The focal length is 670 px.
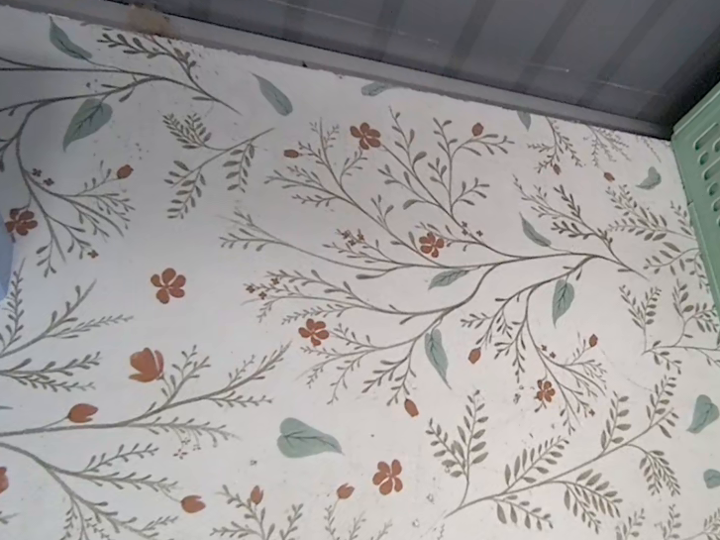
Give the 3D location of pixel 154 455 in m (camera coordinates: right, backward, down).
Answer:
(-0.088, -0.314, 0.078)

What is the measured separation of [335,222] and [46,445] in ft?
0.559

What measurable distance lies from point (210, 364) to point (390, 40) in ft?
0.777

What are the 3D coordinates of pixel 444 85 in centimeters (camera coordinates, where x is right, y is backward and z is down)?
(5.9, -44.7, -11.4)

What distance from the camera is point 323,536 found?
31.5 centimetres

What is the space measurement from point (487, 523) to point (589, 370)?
4.39 inches

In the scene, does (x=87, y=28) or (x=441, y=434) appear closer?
(x=441, y=434)

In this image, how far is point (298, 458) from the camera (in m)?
0.327

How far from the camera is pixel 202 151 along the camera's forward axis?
1.250ft

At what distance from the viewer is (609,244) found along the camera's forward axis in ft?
1.404

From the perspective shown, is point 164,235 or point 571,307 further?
point 571,307

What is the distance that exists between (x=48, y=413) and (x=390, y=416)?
0.503 feet

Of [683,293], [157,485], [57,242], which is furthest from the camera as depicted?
[683,293]

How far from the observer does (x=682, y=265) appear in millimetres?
437

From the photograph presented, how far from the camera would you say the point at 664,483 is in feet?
1.204

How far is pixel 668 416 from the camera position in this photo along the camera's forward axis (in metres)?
0.386

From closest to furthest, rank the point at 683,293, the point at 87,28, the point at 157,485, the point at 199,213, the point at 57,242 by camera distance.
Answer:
the point at 157,485 → the point at 57,242 → the point at 199,213 → the point at 87,28 → the point at 683,293

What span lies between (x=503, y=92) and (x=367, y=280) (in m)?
0.178

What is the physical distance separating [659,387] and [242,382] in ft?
0.821

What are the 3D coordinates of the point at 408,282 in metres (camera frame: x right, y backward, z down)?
(0.030, -0.380, 0.008)

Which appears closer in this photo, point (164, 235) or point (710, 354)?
point (164, 235)

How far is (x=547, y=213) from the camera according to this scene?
0.425m

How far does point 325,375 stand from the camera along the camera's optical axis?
347 millimetres
